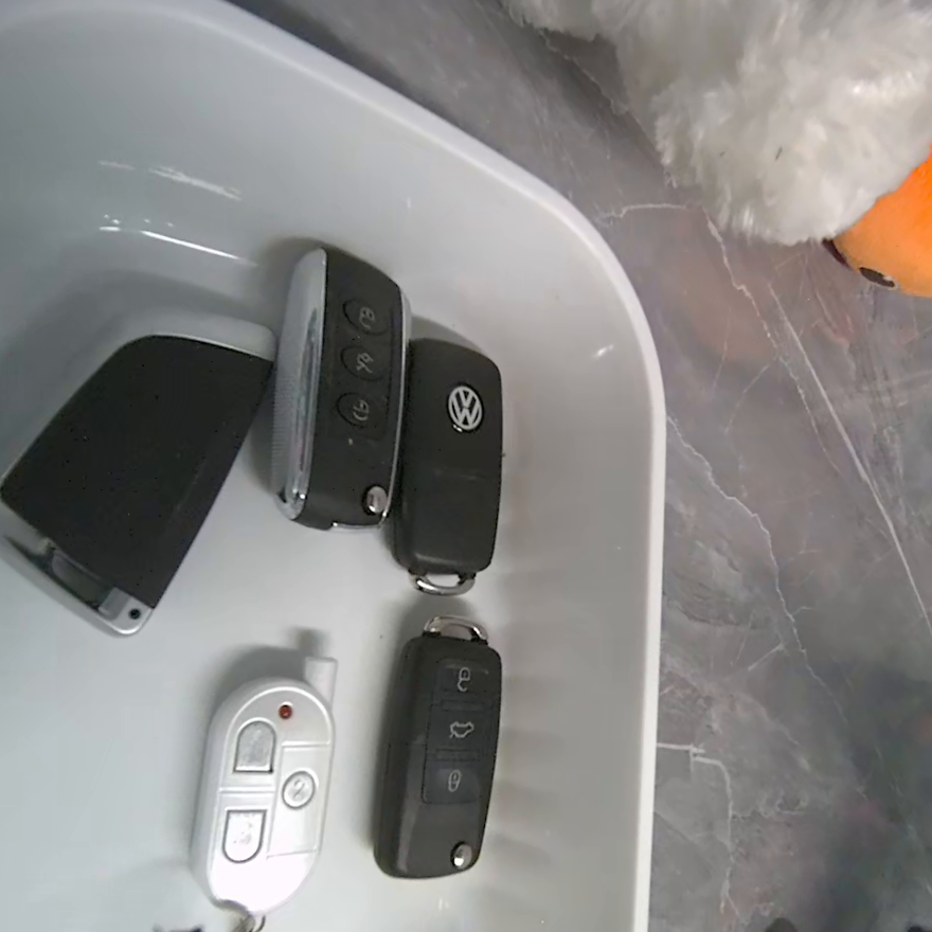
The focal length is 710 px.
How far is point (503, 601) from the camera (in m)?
0.232
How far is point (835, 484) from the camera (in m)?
0.382
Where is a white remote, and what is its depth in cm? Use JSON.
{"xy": [263, 785], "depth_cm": 17.7}
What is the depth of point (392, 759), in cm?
19.7
